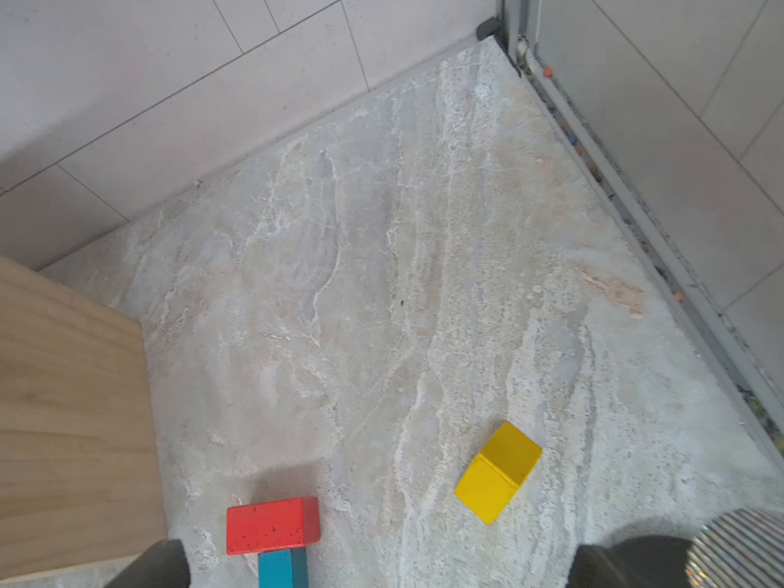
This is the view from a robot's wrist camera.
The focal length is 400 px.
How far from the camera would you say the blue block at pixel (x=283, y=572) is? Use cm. 26.7 centimeters
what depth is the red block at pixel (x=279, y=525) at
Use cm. 27.3 centimeters
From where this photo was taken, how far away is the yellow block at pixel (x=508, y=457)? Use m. 0.256 meters
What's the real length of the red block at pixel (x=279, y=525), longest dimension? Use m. 0.064 meters
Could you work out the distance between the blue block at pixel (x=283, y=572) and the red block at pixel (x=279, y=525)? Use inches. 1.1 inches
